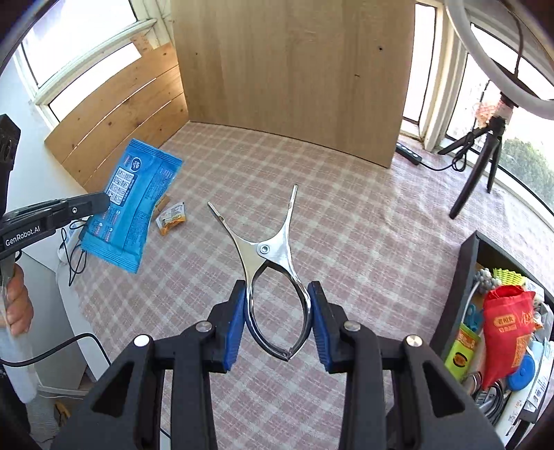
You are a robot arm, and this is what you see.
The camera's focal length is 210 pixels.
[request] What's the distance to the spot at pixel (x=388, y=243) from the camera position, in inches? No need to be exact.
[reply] Somewhere near 10 in.
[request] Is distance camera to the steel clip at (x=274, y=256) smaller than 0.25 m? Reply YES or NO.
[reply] YES
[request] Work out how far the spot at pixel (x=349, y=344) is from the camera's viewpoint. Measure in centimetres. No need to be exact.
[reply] Maybe 7 cm.
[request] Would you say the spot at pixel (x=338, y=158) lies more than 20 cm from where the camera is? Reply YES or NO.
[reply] YES
